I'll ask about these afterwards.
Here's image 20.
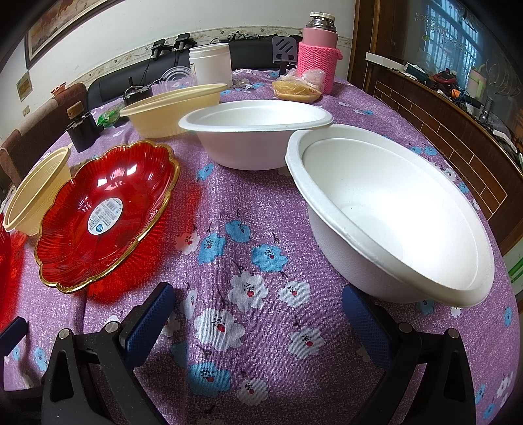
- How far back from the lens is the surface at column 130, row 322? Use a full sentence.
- The distance between the lens and the surface at column 130, row 322 is 0.066 meters.
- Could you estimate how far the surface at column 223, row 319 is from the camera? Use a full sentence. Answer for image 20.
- The depth of the surface at column 223, row 319 is 0.091 meters.
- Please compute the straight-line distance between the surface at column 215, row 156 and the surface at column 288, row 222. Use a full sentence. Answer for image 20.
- Taking depth into account, the surface at column 215, row 156 and the surface at column 288, row 222 are 0.076 meters apart.
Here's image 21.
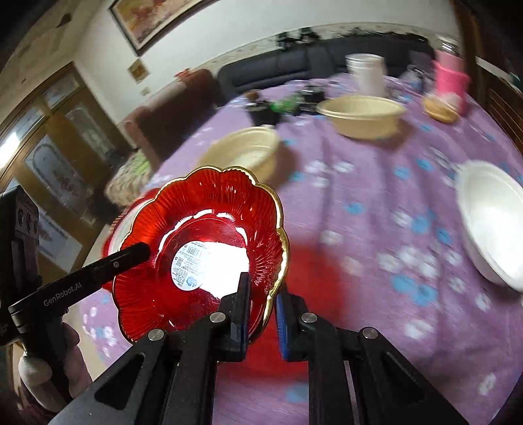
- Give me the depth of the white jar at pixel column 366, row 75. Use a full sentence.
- From where the picture was taken, the white jar at pixel column 366, row 75 is about 0.304 meters away.
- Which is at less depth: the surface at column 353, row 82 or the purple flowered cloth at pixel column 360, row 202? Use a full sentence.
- In the depth comparison of the surface at column 353, row 82 and the purple flowered cloth at pixel column 360, row 202, the closer one is the purple flowered cloth at pixel column 360, row 202.
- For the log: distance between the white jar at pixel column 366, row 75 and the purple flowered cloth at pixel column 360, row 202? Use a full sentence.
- In the real scene, the white jar at pixel column 366, row 75 and the purple flowered cloth at pixel column 360, row 202 are separated by 0.343 meters, point to point.
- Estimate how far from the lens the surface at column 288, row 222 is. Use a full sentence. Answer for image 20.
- Seen from the camera, the surface at column 288, row 222 lies at a depth of 0.141 meters.
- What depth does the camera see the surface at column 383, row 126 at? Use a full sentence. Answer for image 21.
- Seen from the camera, the surface at column 383, row 126 lies at a depth of 0.229 meters.
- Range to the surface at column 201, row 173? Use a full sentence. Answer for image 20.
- From where the picture was taken, the surface at column 201, row 173 is about 0.171 meters away.
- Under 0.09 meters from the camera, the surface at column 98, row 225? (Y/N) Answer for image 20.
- N.
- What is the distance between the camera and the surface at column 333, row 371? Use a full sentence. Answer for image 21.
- The surface at column 333, row 371 is at a depth of 0.047 meters.
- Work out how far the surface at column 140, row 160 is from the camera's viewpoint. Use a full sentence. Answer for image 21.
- From the lens, the surface at column 140, row 160 is about 1.873 meters away.
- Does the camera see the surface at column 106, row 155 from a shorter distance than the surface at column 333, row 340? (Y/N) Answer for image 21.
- N.
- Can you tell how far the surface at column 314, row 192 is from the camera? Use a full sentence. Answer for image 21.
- The surface at column 314, row 192 is at a depth of 0.249 meters.
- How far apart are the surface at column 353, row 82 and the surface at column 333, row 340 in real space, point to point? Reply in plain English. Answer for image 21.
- Straight-line distance, the surface at column 353, row 82 to the surface at column 333, row 340: 0.526 meters.
